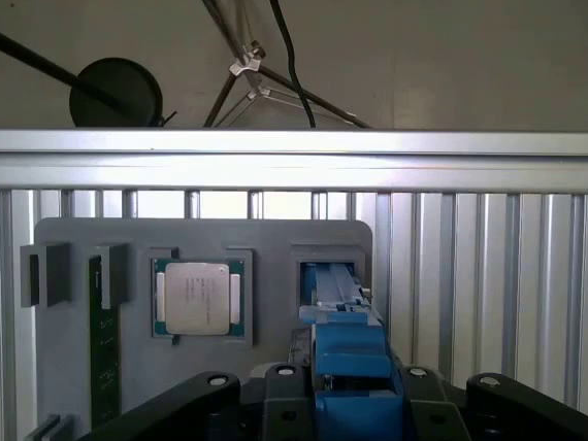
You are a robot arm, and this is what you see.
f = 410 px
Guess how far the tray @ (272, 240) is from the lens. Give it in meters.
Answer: Around 0.243 m.
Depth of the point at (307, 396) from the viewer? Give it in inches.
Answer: The camera is 4.0 in from the point at (307, 396).
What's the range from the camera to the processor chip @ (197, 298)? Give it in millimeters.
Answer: About 234 mm from the camera.
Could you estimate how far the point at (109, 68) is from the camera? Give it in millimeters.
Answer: Roughly 1013 mm.
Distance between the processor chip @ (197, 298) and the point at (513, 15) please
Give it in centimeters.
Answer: Around 118.4 cm, point to point.
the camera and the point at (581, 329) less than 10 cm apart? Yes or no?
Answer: no
